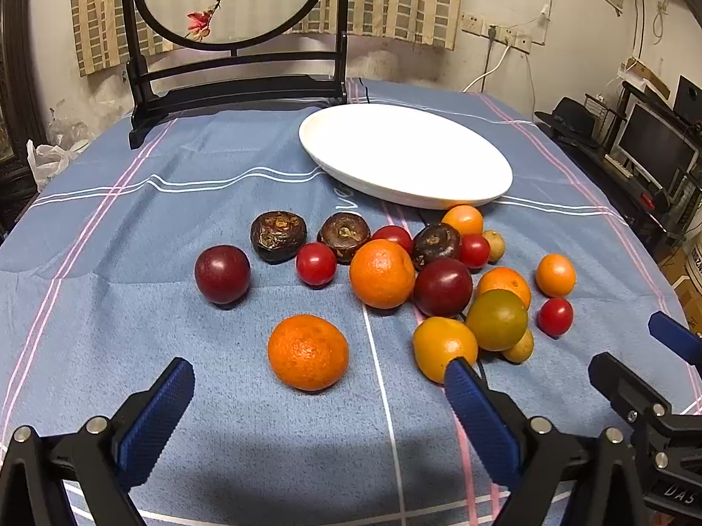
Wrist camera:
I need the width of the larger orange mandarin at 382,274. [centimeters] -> ~4.3 cm
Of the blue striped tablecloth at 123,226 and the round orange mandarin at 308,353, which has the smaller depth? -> The round orange mandarin
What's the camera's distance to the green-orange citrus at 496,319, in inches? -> ~6.0 in
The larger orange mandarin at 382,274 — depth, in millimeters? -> ~182 mm
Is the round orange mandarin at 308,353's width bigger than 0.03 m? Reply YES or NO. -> YES
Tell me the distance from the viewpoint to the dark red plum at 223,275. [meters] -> ~0.189 m
